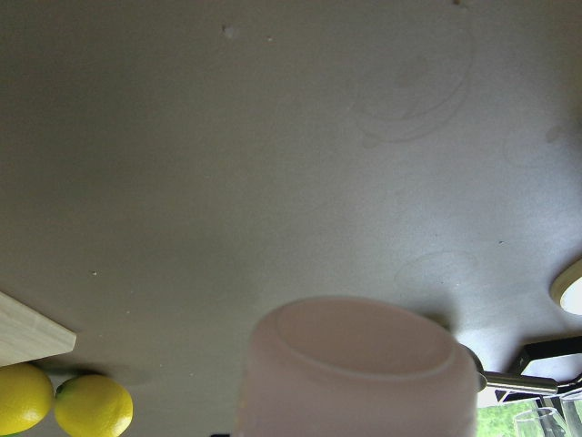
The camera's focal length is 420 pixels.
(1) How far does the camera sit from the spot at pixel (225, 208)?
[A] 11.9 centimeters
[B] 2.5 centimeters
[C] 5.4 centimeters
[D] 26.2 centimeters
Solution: [D] 26.2 centimeters
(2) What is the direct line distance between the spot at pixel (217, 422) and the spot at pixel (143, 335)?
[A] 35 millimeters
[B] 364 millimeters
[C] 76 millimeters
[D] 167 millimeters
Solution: [B] 364 millimeters
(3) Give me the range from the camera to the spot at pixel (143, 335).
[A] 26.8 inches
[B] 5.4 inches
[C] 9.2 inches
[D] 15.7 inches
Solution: [D] 15.7 inches
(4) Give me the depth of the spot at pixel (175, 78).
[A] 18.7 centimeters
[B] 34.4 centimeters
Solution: [A] 18.7 centimeters
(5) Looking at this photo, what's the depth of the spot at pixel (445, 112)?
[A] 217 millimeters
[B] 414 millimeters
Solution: [A] 217 millimeters
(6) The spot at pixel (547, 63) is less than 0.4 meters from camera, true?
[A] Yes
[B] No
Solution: [A] Yes
